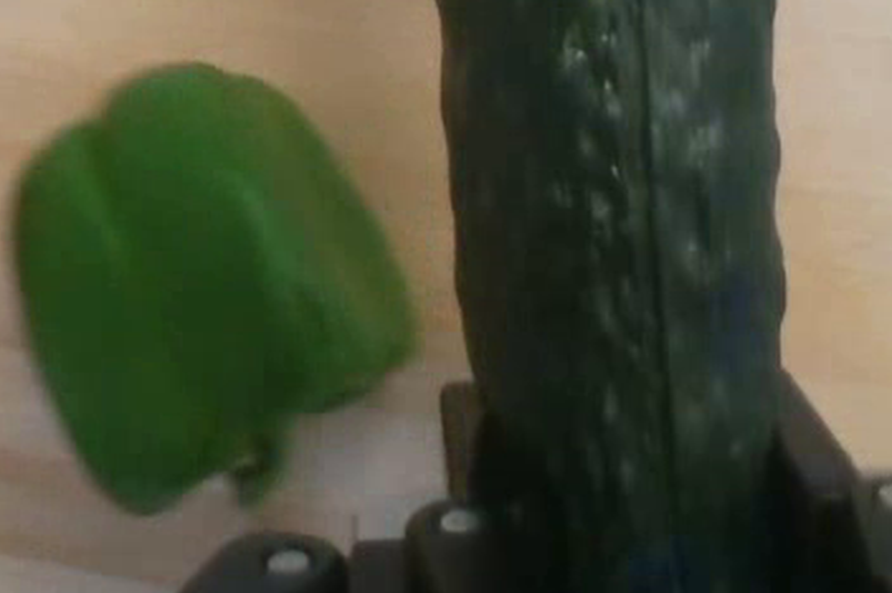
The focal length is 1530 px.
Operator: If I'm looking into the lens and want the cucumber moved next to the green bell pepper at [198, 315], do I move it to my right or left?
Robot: Right.
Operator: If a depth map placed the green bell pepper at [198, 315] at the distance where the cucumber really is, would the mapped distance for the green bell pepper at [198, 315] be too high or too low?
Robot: Too low.
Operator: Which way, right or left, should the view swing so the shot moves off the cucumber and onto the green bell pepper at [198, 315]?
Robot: Left.
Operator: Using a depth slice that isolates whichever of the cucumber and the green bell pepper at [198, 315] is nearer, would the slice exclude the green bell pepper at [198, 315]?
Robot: Yes.
